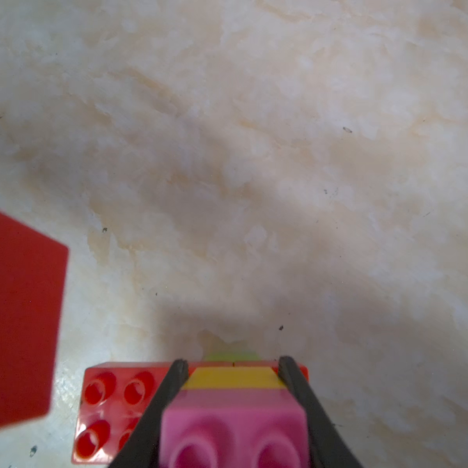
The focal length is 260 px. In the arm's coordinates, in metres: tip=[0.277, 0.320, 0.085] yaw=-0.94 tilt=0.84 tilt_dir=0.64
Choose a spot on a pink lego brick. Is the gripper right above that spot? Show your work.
Pink lego brick: at (242, 428)
Where the gripper would land: (235, 374)
Offset right in the image ~ 0.001 m
Offset up in the image ~ -0.005 m
Image right, in the arm's axes = (cos(yaw), sin(yaw)) = (cos(-0.94), sin(-0.94)) = (0.590, -0.808)
Image up, in the arm's axes = (-sin(yaw), cos(yaw)) = (0.808, 0.590)
Move = offset right * image right + offset up * image up = 0.001 * (0.590, -0.808) + (-0.005) * (0.808, 0.590) = (-0.003, -0.004) m
Target = tip + move = (0.277, 0.320) + (-0.003, -0.004) = (0.274, 0.316) m
Length of the move = sqrt((-0.003)**2 + (-0.004)**2) = 0.005 m
Lined up (within 0.02 m)? 0.005 < 0.02, so yes
